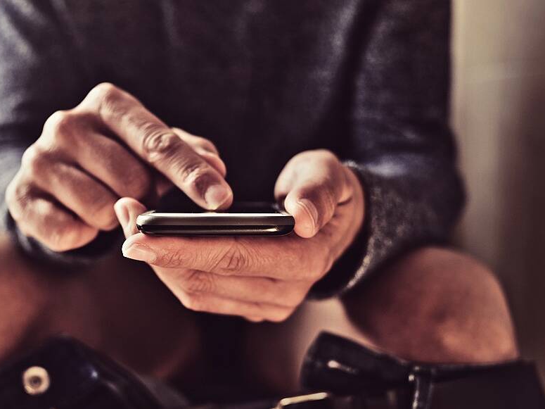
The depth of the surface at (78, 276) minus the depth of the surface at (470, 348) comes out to 8 cm.
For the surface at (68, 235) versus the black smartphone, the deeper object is the surface at (68, 235).
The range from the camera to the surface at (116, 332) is 59 cm.
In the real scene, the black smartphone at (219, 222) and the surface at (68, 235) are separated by 12 cm, point to point.
